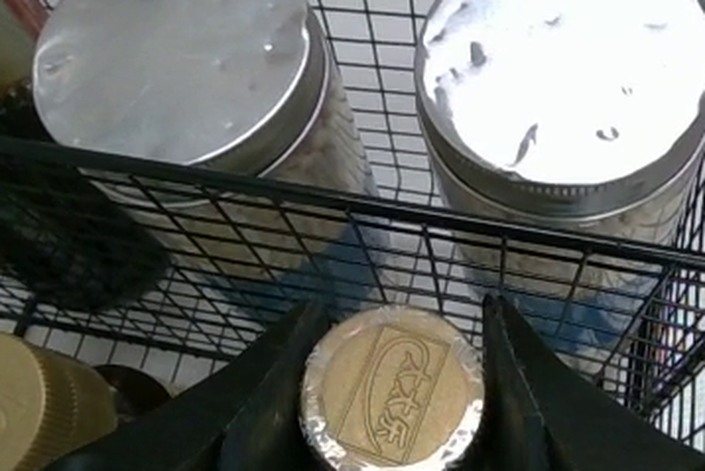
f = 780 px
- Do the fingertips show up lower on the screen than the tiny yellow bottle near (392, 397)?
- no
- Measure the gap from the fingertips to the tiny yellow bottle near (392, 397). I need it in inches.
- 1.5 inches
